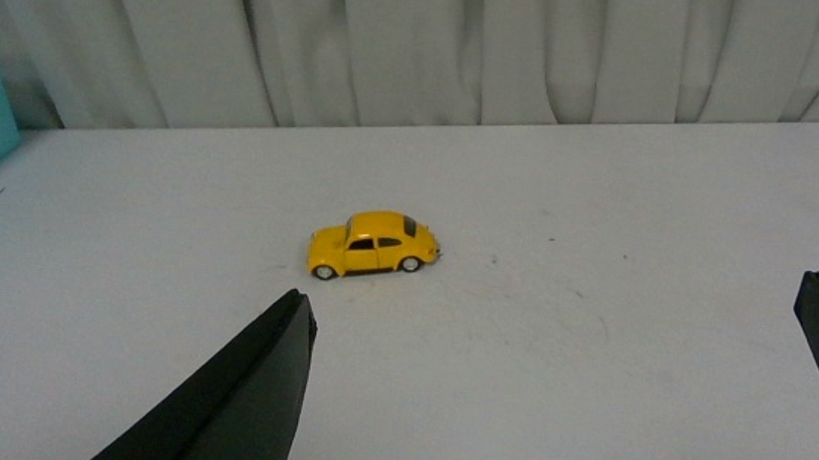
Measure the sideways offset of the toy at pixel (377, 241) from the jaws.
Answer:
85mm left or so.
I want to know how far the toy at pixel (377, 241) is from the camera.
Answer:
Roughly 444mm.
